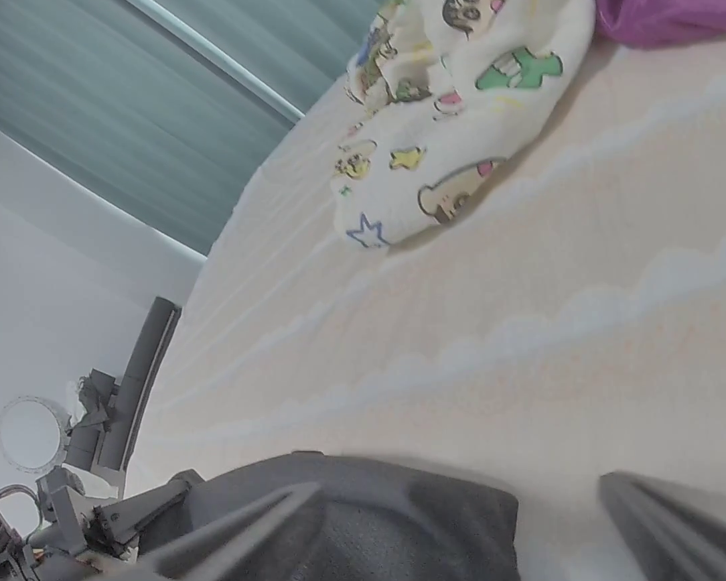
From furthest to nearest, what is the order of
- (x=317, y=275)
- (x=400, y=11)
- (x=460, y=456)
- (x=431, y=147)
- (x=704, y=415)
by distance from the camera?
(x=317, y=275)
(x=400, y=11)
(x=431, y=147)
(x=460, y=456)
(x=704, y=415)

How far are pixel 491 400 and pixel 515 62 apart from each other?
17.4 centimetres

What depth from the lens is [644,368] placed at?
73 millimetres

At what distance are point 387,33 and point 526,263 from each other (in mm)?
237

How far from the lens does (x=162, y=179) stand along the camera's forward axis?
216.4 cm

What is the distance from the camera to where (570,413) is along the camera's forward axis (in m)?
0.09

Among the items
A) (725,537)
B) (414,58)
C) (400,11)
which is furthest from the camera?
(414,58)

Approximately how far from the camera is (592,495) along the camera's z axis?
69 millimetres

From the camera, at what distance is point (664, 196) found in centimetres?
8.8

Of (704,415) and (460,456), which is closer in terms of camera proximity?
(704,415)

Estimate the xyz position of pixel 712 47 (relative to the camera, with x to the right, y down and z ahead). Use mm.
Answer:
(151, -120, 88)

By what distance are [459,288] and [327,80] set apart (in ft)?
5.43

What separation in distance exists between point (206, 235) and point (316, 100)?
143.6 centimetres

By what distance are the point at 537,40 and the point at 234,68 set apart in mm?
1757

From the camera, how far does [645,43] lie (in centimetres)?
11.9

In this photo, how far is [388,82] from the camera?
0.26 metres

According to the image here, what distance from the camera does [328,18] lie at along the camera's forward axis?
125.1cm

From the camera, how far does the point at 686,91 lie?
0.09m

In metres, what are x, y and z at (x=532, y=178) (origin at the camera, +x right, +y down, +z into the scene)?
(0.077, -0.054, 0.146)

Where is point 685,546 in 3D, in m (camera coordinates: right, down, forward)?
(0.061, 0.052, 0.038)

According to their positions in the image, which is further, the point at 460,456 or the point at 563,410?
the point at 460,456

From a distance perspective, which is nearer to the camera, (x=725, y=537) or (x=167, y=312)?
(x=725, y=537)

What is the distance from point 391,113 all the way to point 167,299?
2687 millimetres
